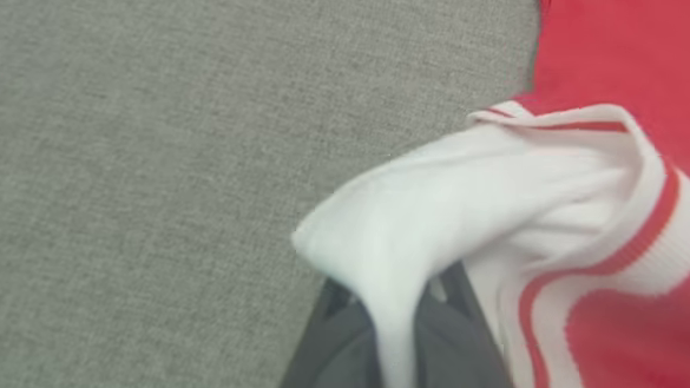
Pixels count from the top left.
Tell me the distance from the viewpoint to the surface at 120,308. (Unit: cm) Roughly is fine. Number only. 17
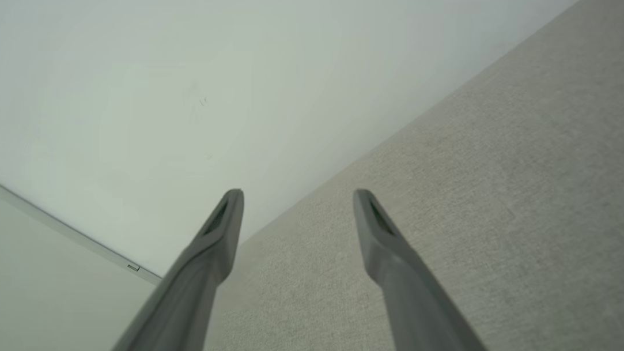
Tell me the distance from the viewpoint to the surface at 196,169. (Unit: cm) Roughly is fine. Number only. 69
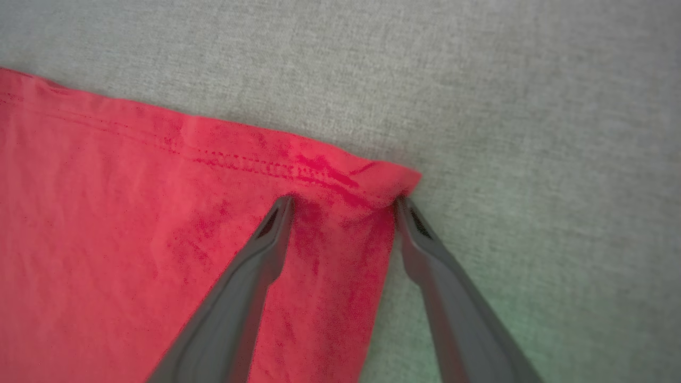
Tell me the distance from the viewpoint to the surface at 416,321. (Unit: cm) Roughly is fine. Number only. 10
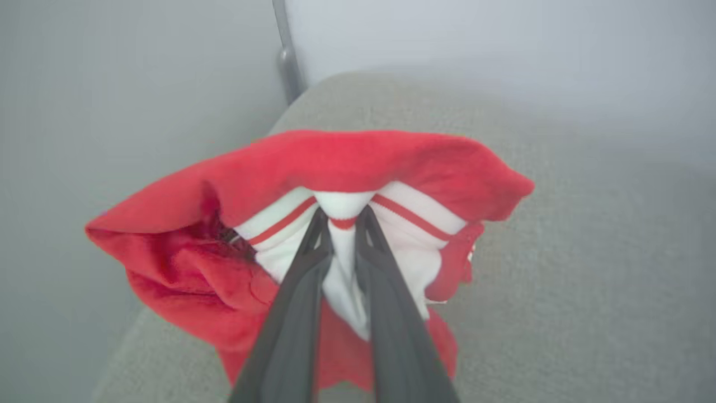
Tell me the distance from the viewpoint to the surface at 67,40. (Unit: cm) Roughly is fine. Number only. 24
